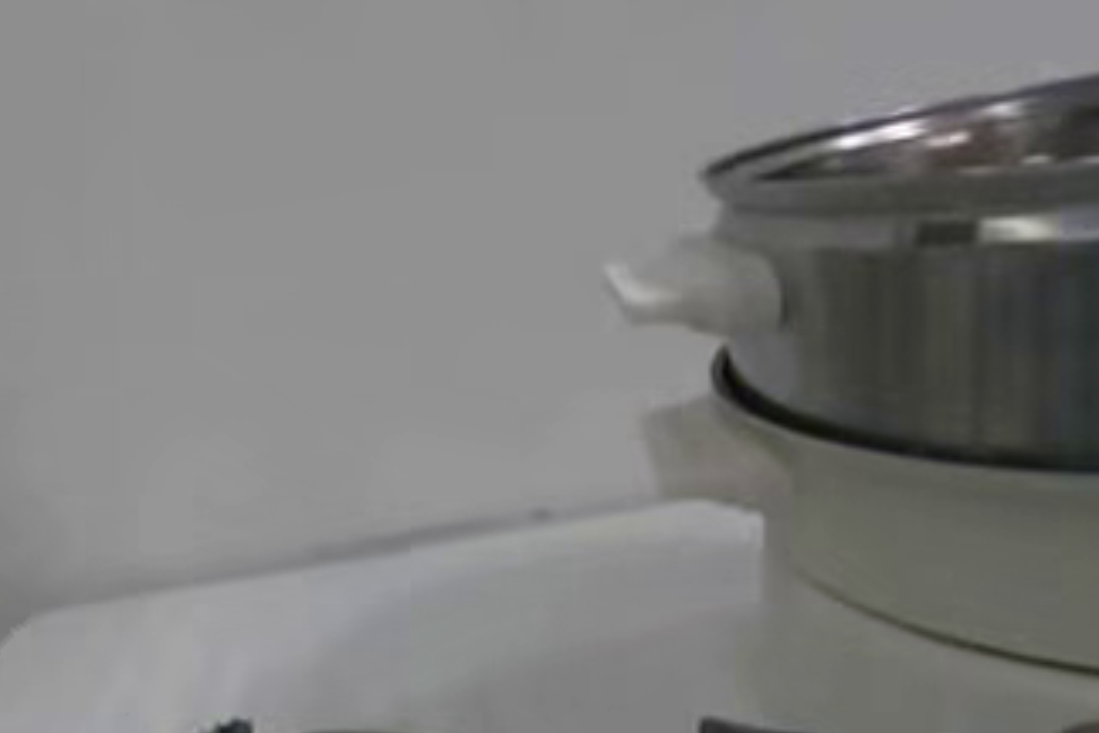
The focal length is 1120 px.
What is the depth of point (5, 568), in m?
0.719
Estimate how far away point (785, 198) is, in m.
0.309
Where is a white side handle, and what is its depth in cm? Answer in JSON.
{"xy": [707, 286], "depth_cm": 33.4}
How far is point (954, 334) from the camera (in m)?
0.275
